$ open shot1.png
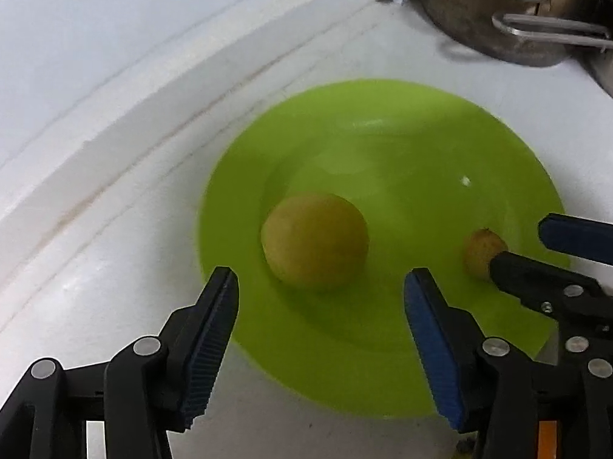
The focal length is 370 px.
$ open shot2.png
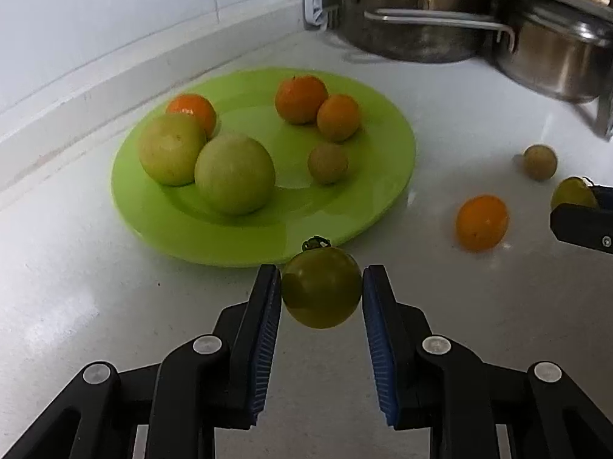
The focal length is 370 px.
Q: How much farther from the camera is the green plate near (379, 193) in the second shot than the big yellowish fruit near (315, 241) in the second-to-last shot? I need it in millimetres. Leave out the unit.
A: 58
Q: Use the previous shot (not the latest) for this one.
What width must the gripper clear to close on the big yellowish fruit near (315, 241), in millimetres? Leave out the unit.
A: 53
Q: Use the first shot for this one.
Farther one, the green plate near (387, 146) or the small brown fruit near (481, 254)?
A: green plate
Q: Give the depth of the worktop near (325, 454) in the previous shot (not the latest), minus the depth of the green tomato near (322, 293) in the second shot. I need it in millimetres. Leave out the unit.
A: 33
